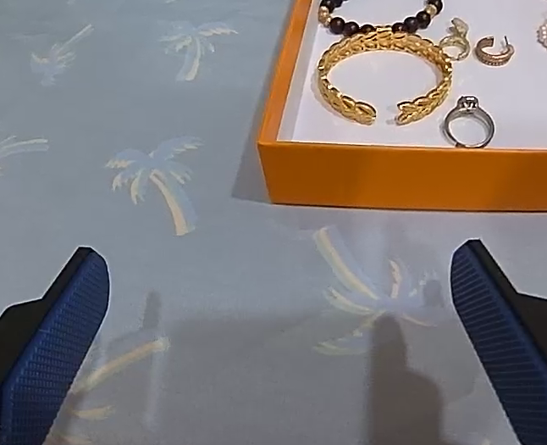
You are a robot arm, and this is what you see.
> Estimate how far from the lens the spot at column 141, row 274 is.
179 millimeters
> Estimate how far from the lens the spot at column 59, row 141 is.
230 millimeters
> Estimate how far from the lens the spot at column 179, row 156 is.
213 millimeters
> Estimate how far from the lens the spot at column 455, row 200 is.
170 millimeters
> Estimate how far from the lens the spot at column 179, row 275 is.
177 millimeters
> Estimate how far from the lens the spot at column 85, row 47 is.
280 millimeters
